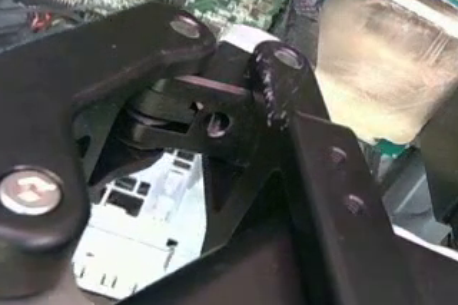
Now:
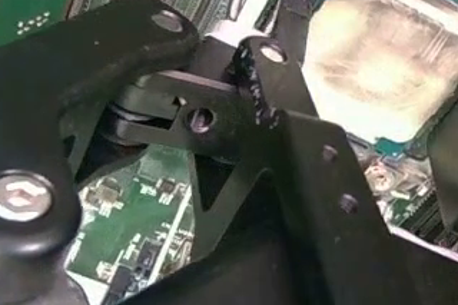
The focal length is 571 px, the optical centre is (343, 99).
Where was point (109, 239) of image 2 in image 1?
hidden
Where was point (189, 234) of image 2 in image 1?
hidden
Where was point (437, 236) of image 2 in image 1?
out of view
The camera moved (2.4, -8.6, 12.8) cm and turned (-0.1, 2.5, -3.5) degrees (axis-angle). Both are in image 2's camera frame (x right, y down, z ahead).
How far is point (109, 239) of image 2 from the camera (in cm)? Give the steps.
Same point in image 1: hidden, so can't triangulate
Depth ≈ 20.5 cm
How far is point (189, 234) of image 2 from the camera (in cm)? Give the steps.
Same point in image 1: hidden, so can't triangulate
Depth ≈ 20.3 cm
